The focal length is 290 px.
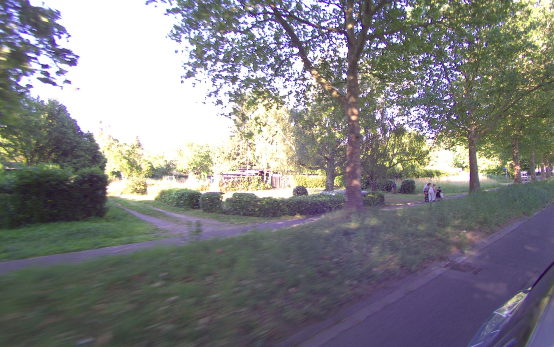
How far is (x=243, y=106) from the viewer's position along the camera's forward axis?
31.7 feet

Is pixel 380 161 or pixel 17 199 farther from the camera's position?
pixel 380 161

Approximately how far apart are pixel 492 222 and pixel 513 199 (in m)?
6.01

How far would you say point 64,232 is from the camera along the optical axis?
35.9 feet

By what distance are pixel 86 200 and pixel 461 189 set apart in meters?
38.5

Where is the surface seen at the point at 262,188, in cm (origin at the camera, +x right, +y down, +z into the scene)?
(-126, 197, 3281)

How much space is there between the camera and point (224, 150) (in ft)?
180

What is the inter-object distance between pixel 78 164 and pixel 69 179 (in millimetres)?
27061

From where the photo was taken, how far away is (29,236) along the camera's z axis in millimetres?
10388

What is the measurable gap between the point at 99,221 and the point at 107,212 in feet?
3.08

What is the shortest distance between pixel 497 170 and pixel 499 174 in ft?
26.3

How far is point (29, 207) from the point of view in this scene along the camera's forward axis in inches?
478

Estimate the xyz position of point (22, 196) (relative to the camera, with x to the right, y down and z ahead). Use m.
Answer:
(-10.66, 1.09, 12.20)

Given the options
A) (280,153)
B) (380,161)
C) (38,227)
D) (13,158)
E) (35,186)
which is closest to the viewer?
(38,227)

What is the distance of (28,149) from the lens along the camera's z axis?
32.2 metres

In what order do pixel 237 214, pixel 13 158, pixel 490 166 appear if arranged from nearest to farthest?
pixel 237 214 < pixel 13 158 < pixel 490 166

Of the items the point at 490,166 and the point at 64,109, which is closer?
the point at 64,109

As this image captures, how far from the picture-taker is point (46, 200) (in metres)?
12.7

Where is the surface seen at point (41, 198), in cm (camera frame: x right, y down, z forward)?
(-1010, 117, 1248)

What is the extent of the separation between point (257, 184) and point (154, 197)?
1266 centimetres

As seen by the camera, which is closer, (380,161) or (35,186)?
(35,186)

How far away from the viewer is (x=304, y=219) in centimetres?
1443

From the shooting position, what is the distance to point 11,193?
12.7m
